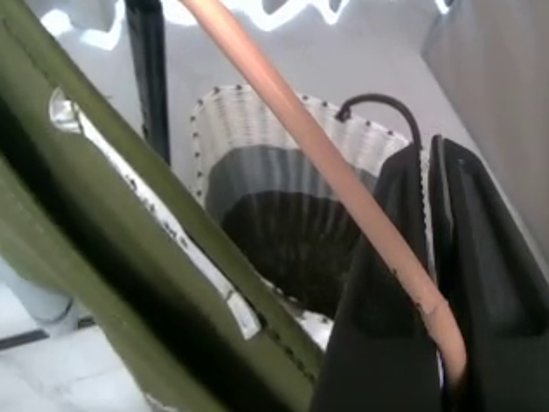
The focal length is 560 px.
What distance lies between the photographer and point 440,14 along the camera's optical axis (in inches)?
64.47

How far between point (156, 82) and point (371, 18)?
3.741ft

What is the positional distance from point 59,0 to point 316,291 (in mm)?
881

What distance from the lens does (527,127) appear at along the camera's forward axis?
1.295 meters

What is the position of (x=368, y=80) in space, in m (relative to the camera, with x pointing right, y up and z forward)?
(0.265, 0.354, 1.547)

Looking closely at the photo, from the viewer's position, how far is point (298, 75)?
1.507m

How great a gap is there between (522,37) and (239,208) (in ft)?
2.543

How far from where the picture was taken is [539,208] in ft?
4.336

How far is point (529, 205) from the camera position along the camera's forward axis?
135.2cm

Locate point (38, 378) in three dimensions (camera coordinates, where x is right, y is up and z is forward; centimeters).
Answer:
(-41.3, -30.8, 111.5)

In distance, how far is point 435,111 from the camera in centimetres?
155.8

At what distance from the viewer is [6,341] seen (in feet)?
3.715

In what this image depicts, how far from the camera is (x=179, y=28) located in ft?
4.966

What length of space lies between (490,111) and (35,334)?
114.3 cm

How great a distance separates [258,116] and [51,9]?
0.704 metres

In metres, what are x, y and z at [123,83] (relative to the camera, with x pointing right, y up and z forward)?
(-0.351, 0.294, 1.415)

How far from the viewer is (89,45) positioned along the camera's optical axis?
4.705 feet
